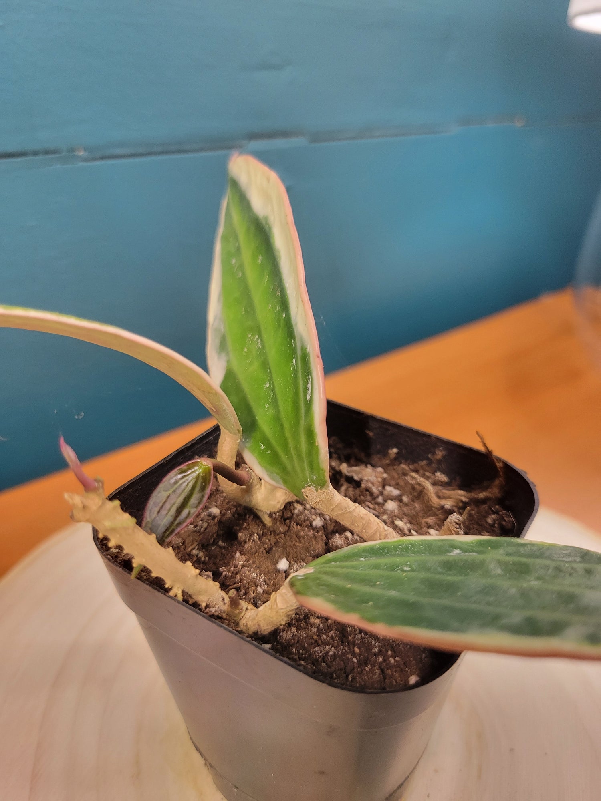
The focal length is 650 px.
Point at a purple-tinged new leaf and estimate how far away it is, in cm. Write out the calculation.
Position in the image: (178, 499)
Endpoints: (151, 532), (207, 461)
Size in pixels = sqrt((207 - 151)^2 + (532 - 461)^2) = 90 px
Physical size: about 2.0 cm
Depth = focal length * physical size / size in pixels = 650 * 2.0 / 90 = 14.4 cm
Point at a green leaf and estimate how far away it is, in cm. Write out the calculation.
Position in the image: (267, 331)
Endpoints: (240, 155), (295, 494)
Size in pixels = sqrt((295 - 240)^2 + (494 - 155)^2) = 343 px
Physical size: about 8.3 cm
Depth = focal length * physical size / size in pixels = 650 * 8.3 / 343 = 15.7 cm
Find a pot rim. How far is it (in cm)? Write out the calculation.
Position in the image: (268, 651)
Endpoints: (111, 564), (525, 532)
Size in pixels = sqrt((525 - 111)^2 + (564 - 532)^2) = 415 px
Physical size: about 9.5 cm
Depth = focal length * physical size / size in pixels = 650 * 9.5 / 415 = 14.9 cm
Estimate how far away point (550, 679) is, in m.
0.231
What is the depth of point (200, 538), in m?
0.189
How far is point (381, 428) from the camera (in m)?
0.216
